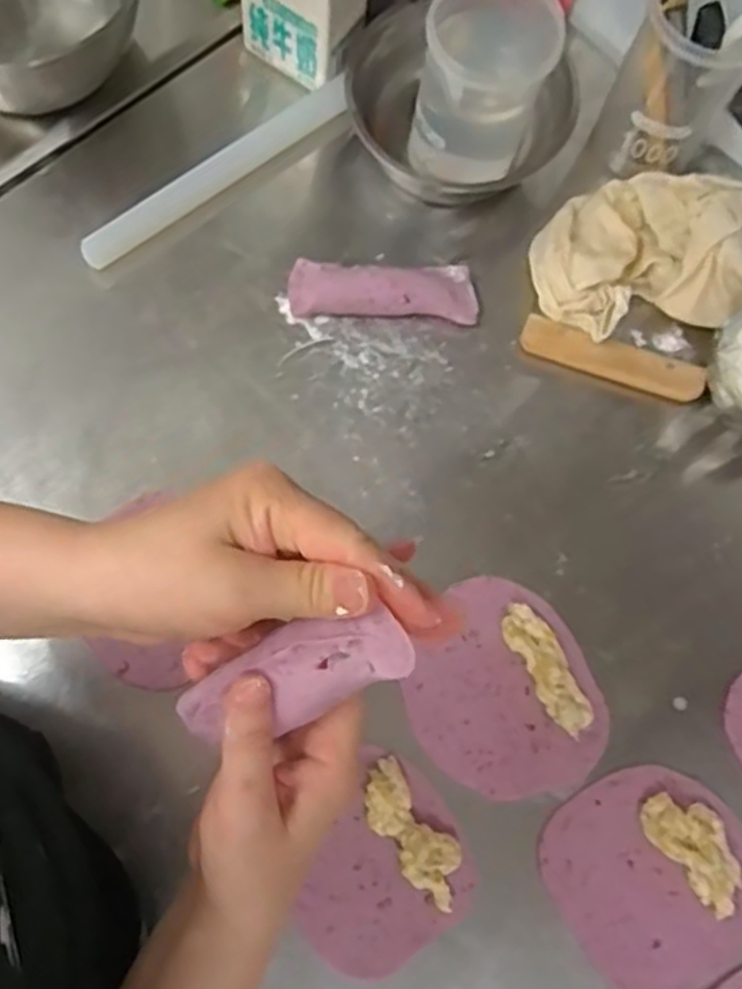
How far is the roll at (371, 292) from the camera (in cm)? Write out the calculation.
Edges: (287, 289), (477, 295)
Real size ≈ 15.9 cm
Apparent size = √((477 − 287)² + (295 − 289)²) = 190 px
Focal length ≈ 800 px
Depth = focal length × real size / apparent size = 800 × 15.9 / 190 = 66.9 cm
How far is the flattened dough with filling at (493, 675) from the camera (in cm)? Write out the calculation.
Edges: (501, 578), (501, 801)
Real size ≈ 16.8 cm
Apparent size = 801 − 578 = 223 px
Depth = focal length × real size / apparent size = 800 × 16.8 / 223 = 60.3 cm
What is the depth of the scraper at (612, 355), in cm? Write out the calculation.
Edges: (520, 333), (705, 391)
Real size ≈ 16.0 cm
Apparent size = √((705 − 520)² + (391 − 333)²) = 194 px
Depth = focal length × real size / apparent size = 800 × 16.0 / 194 = 66.0 cm
